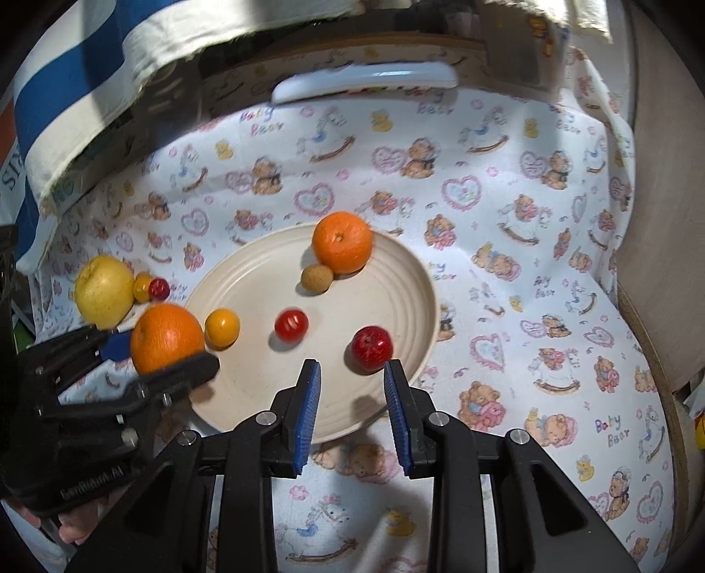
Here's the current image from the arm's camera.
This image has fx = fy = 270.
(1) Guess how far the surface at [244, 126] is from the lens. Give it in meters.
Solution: Approximately 0.174 meters.
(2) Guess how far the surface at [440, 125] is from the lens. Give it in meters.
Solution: Approximately 0.172 meters.
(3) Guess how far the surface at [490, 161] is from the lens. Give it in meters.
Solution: Approximately 0.189 meters.
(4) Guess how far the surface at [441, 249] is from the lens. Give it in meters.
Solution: Approximately 0.242 meters.
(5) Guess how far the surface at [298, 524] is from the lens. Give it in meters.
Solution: Approximately 0.107 meters.
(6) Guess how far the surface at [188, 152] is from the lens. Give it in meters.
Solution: Approximately 0.184 meters.
